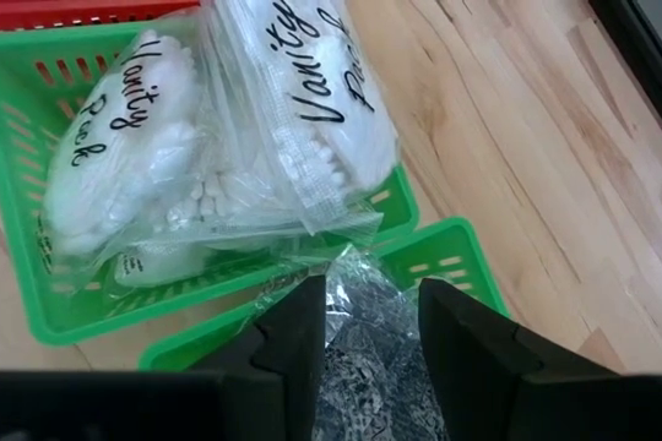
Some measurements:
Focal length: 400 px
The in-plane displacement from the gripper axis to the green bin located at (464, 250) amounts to 52mm right and 24mm down.
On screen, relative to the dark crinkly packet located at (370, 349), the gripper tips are higher.
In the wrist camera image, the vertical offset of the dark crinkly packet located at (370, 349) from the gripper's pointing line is 41mm down.
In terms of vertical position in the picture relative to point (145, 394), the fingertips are further up.
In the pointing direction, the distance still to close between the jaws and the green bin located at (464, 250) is 79mm.
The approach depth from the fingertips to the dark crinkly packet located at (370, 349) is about 27mm.
